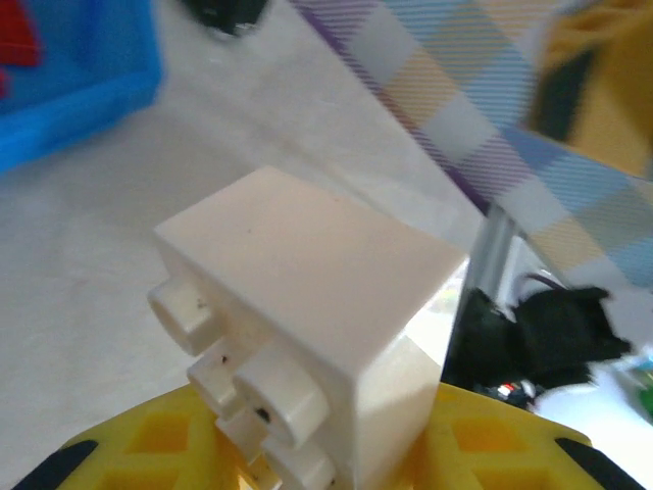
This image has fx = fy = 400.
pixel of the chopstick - No chopstick visible.
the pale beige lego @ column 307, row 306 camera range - 5 centimeters.
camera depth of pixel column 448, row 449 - 6 centimeters.
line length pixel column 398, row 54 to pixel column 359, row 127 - 17 centimeters.
